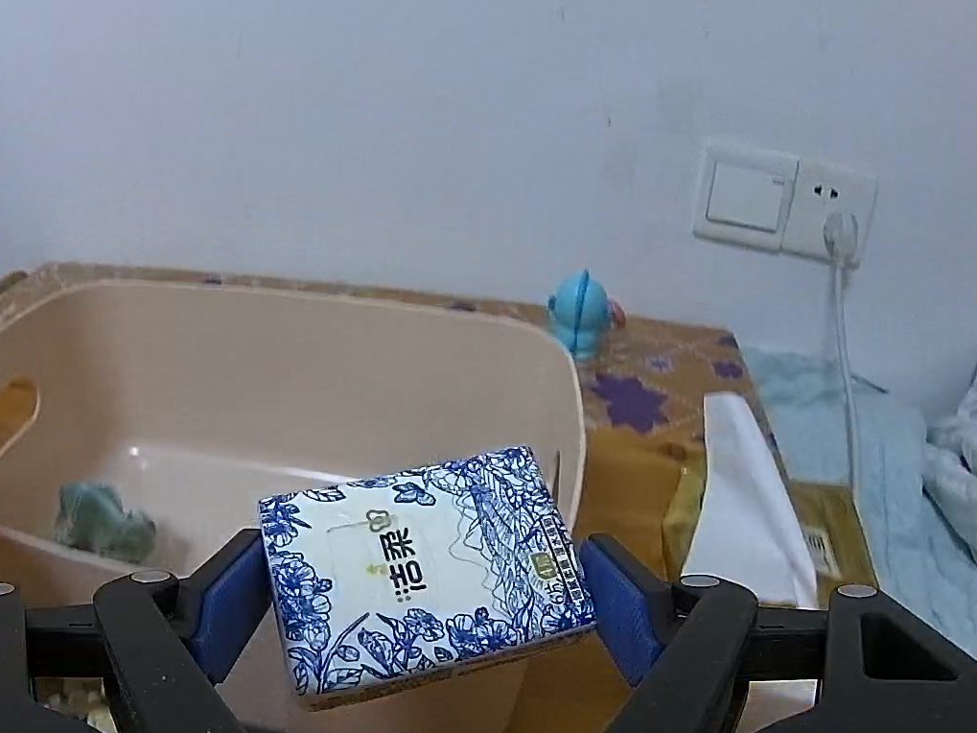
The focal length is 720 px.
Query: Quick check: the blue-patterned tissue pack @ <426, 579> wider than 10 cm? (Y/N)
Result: N
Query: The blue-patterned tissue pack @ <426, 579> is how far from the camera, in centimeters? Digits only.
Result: 12.5
